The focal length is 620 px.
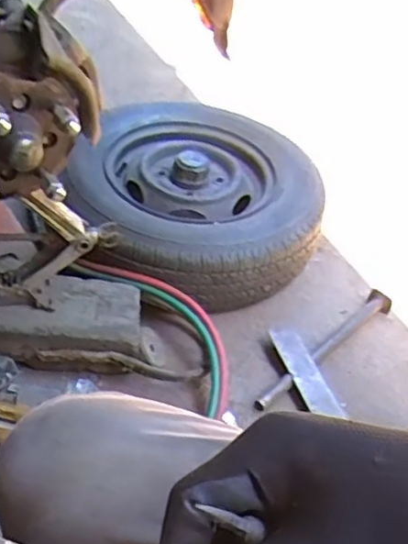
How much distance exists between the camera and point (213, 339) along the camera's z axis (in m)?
1.028

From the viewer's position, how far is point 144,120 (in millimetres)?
1320

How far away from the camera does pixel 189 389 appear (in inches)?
40.20

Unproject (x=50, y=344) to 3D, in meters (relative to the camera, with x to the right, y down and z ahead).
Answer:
(-0.242, 0.114, 0.959)

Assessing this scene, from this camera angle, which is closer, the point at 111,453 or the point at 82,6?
the point at 111,453

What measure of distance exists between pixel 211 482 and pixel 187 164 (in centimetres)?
101.2

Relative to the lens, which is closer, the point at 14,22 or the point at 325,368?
the point at 14,22

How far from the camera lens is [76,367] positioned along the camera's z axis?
0.987m

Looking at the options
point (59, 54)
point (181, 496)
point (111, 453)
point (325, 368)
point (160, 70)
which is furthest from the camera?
point (160, 70)

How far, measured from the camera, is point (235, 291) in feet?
3.706

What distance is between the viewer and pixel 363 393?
108.3cm

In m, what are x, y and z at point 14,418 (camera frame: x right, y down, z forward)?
(-0.284, 0.218, 0.891)

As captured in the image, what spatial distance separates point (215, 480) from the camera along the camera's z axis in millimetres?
253

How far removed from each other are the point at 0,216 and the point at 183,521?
1.047 meters

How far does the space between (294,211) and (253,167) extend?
16.5 cm

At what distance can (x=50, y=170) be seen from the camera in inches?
29.85

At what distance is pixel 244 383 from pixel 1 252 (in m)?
0.525

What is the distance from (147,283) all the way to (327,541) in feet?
2.771

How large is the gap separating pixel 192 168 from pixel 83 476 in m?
0.949

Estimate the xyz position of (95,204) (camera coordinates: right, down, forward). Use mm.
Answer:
(-192, -117, 1109)

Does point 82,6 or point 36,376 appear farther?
point 82,6

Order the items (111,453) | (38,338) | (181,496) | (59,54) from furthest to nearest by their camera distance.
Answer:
(38,338) → (59,54) → (111,453) → (181,496)

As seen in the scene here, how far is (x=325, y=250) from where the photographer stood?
1380 millimetres
